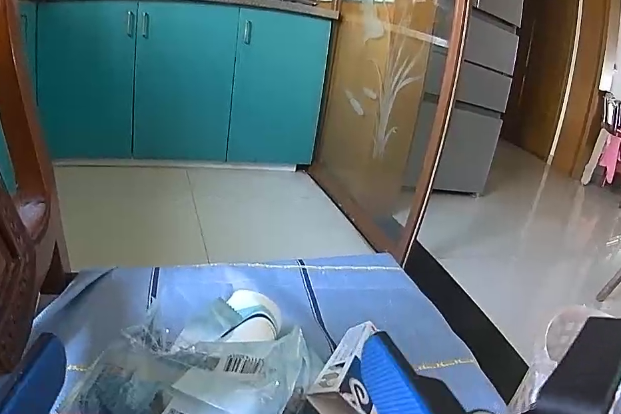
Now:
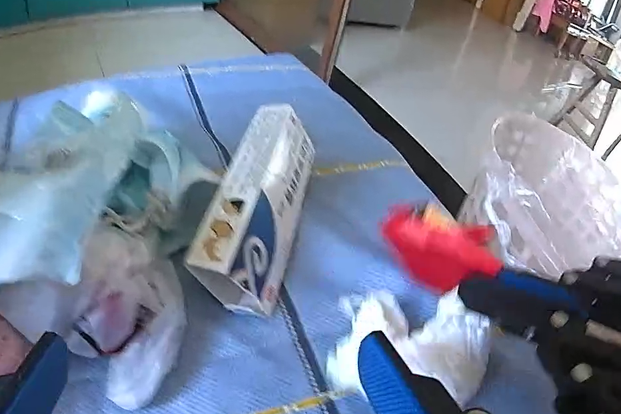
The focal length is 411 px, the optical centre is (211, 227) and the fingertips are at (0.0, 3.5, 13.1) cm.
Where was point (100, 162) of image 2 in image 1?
[284, 380]
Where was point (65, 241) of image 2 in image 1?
out of view
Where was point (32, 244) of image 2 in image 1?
out of view
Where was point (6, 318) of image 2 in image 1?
out of view
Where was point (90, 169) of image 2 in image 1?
[280, 385]
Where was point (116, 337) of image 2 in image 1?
out of view
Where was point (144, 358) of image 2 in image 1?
out of view
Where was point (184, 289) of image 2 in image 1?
out of view
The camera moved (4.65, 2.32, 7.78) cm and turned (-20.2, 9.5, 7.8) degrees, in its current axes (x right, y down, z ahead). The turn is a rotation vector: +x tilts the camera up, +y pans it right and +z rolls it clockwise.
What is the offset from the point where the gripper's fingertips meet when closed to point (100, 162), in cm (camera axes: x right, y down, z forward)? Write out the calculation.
In image 1: (284, 380)
Lens distortion: too large to triangulate
Estimated depth ≈ 13.8 cm
Right of the camera ≈ -3.9 cm
Down from the camera ≈ -2.3 cm
Offset = (right, down, depth) − fingertips = (-3.9, -2.3, 13.8) − (0.0, 3.5, 13.1) = (-3.9, -5.8, 0.7) cm
If I closed now, would that point be between the fingertips? no
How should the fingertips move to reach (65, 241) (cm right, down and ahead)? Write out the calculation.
In image 1: out of view, so can't triangulate
Estimated depth ≈ 12.4 cm
Right of the camera ≈ -4.6 cm
Down from the camera ≈ 0.4 cm
Offset = (right, down, depth) − fingertips = (-4.6, 0.4, 12.4) − (0.0, 3.5, 13.1) = (-4.6, -3.1, -0.7) cm
If I closed now, would that point be between the fingertips? no
